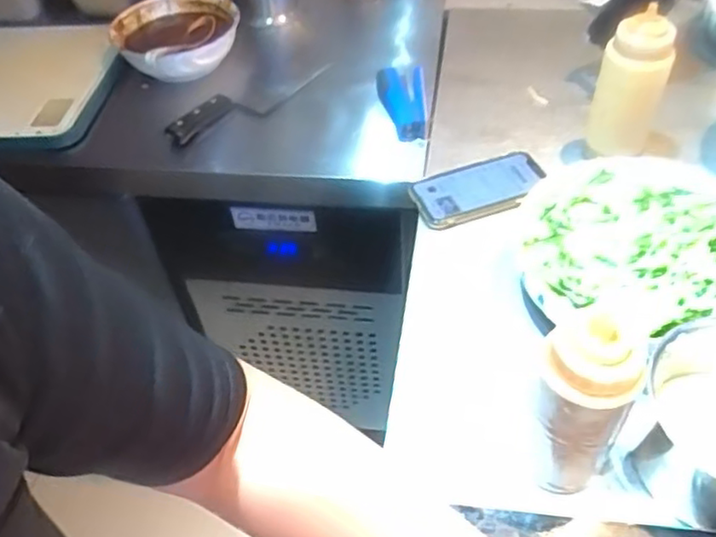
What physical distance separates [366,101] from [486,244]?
0.936 feet

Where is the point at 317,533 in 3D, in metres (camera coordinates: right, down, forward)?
(-0.021, 0.137, 0.347)

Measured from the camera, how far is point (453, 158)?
2.595 ft

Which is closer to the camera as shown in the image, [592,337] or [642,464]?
[592,337]

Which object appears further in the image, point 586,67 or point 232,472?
point 586,67

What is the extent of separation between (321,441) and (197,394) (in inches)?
3.39

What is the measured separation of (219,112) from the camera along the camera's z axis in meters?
0.87

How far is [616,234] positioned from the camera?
0.62 meters

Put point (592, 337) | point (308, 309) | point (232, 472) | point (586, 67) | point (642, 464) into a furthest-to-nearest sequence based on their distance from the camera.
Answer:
point (308, 309) > point (586, 67) > point (642, 464) > point (592, 337) > point (232, 472)

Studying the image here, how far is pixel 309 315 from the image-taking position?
100.5 cm

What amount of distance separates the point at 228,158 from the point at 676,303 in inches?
21.02

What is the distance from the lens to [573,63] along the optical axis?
900 millimetres

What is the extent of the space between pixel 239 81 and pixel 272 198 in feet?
0.69

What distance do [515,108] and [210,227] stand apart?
16.89 inches

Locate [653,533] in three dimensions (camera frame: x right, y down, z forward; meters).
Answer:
(0.210, 0.188, 0.476)

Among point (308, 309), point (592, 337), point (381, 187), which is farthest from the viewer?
point (308, 309)

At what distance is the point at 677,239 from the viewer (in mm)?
599

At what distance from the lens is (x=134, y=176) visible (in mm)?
830

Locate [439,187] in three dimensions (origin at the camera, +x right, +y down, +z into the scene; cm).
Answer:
(9.2, -9.1, 75.3)

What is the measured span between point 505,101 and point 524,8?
11.47 inches

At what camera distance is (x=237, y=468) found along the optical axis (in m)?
0.35

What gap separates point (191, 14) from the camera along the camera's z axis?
0.97 m
